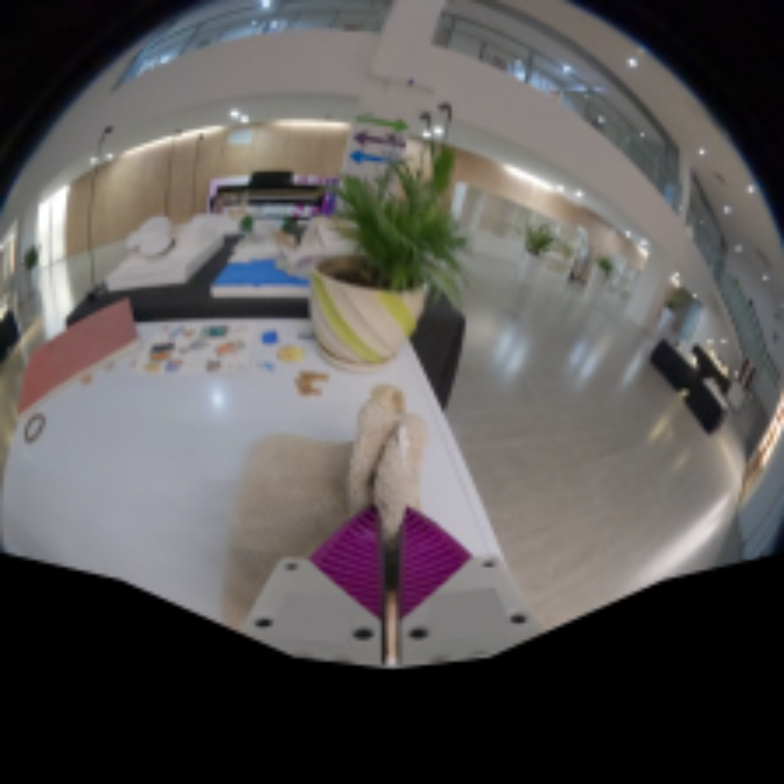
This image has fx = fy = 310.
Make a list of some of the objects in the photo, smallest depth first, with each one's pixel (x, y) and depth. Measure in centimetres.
beige woven placemat: [292, 498]; 27.9 cm
green potted plant: [400, 222]; 35.4 cm
striped plant pot: [358, 327]; 40.3 cm
sticker sheet: [183, 348]; 43.4 cm
brown puzzle piece: [306, 383]; 43.6 cm
blue folder: [260, 271]; 72.2 cm
green potted plant: [246, 225]; 100.6 cm
directional sign: [362, 138]; 242.7 cm
green potted plant: [540, 239]; 411.7 cm

